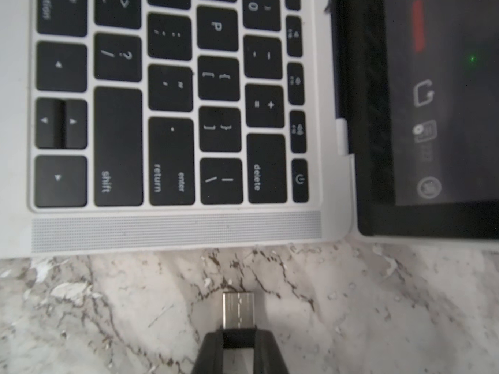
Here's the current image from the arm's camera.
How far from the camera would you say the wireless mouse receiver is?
about 3.9 inches
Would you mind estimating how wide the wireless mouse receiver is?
about 0.5 inches
